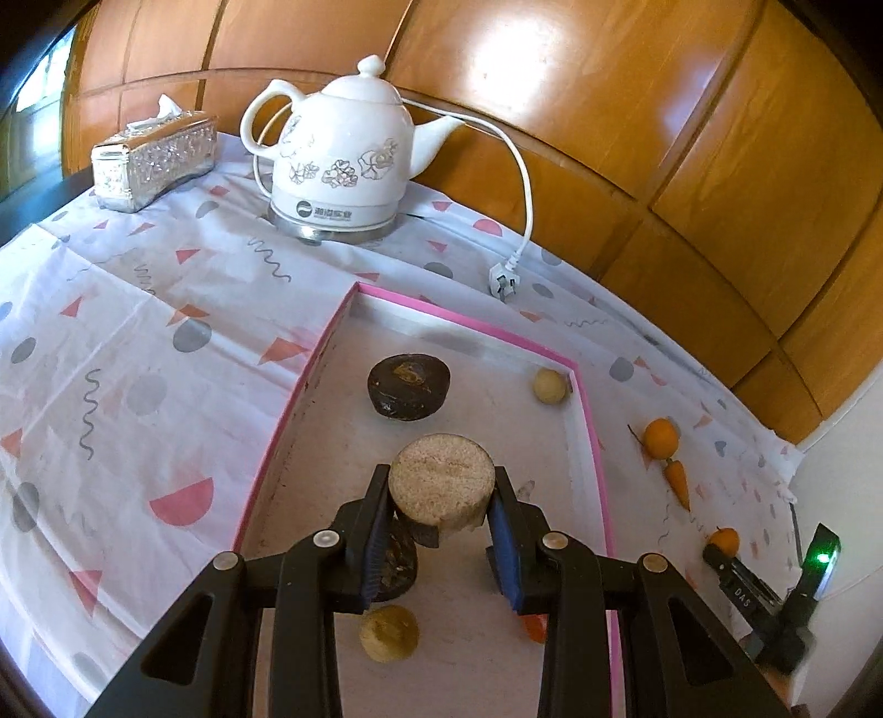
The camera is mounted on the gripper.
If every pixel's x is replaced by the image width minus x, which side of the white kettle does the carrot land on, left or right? left
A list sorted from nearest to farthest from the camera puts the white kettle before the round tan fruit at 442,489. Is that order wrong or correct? wrong
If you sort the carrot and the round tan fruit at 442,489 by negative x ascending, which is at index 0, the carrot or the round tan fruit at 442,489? the carrot
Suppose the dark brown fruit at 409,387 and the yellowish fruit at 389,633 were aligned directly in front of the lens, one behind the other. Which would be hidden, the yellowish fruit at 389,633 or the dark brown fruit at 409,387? the dark brown fruit
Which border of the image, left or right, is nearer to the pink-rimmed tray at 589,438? right
